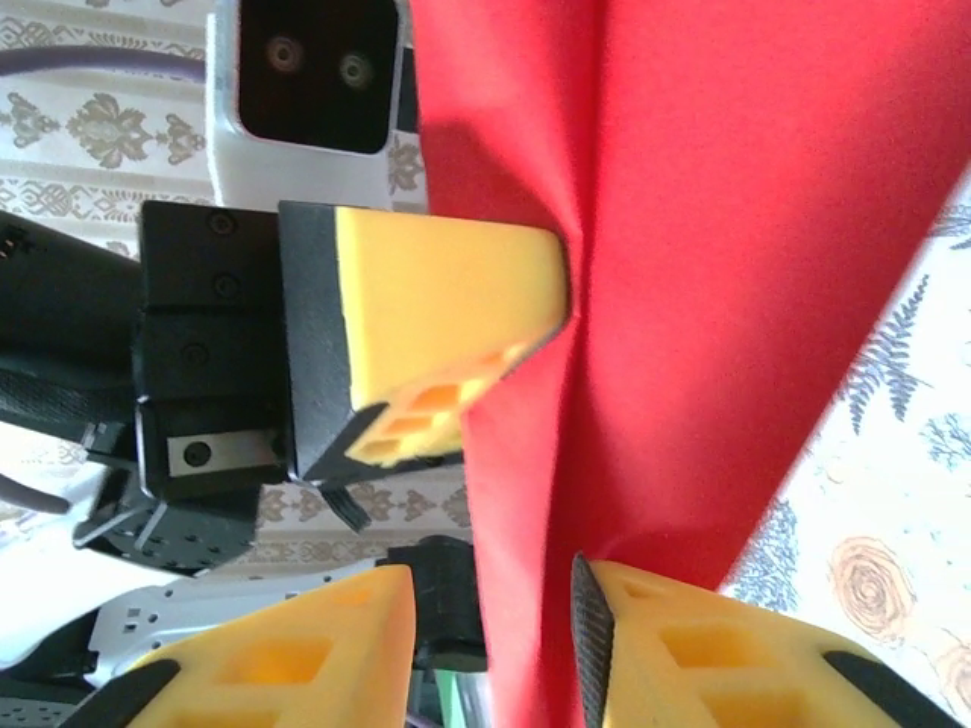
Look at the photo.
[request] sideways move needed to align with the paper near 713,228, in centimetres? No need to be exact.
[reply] 3 cm to the right
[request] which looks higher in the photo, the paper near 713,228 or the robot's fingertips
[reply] the paper near 713,228
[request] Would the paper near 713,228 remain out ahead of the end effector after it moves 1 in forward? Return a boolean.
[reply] false
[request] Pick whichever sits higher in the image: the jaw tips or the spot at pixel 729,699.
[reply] the jaw tips
